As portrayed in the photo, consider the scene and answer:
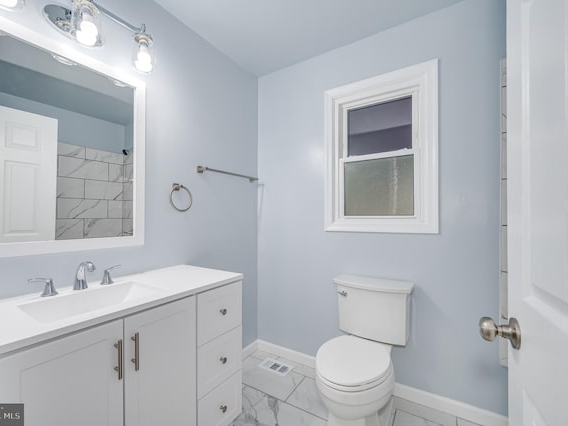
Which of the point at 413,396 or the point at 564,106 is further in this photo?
the point at 413,396

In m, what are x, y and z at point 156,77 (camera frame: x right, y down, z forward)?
(-0.77, -0.81, 1.60)

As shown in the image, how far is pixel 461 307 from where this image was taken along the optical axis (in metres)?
1.63

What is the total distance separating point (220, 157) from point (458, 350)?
2001mm

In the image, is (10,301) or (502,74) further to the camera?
(502,74)

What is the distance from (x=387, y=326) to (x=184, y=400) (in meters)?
1.15

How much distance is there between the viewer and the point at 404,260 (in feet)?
5.88

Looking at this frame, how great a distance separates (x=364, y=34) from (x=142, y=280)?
2103 mm

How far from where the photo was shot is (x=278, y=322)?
2.30 meters

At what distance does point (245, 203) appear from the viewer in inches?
90.6

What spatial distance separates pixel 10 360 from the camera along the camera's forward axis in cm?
70

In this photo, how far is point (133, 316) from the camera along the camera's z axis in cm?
98

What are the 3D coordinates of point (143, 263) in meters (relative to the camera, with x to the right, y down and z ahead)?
(-0.80, 0.29, 1.51)

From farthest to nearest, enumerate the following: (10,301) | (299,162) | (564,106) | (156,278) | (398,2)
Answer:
(299,162), (398,2), (156,278), (10,301), (564,106)

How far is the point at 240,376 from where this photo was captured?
1.53 metres

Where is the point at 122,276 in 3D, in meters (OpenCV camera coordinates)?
(-0.86, 0.34, 1.40)

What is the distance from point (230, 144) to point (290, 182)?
57cm

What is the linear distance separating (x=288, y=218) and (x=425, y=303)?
1.13 m

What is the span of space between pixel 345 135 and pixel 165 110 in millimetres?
1303

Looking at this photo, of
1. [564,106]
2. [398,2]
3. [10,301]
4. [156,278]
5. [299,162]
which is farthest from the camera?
[299,162]

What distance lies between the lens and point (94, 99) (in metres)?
1.33

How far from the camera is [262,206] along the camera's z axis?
2.40 meters

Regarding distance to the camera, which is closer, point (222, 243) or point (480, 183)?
point (480, 183)
